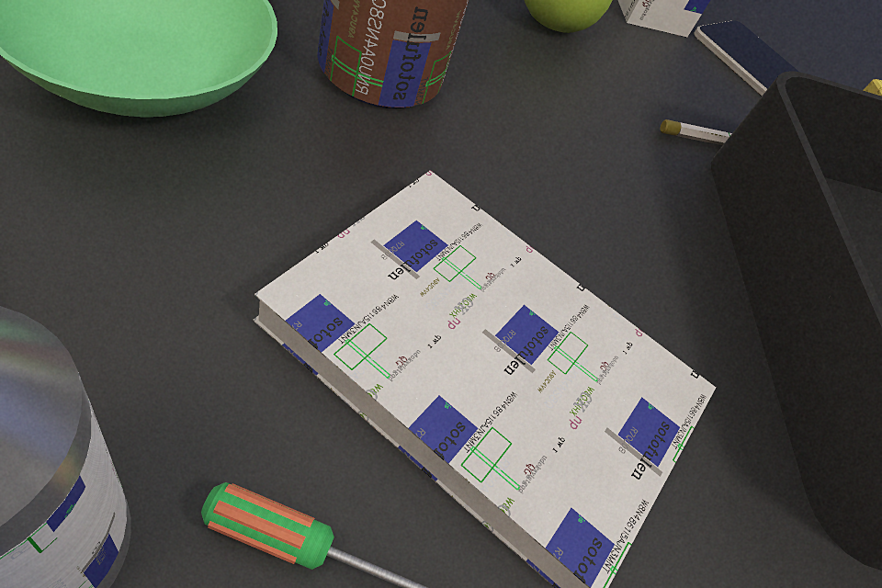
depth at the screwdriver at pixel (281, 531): 24.0cm
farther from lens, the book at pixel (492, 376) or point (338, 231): point (338, 231)
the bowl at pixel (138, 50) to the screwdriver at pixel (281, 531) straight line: 31.0cm
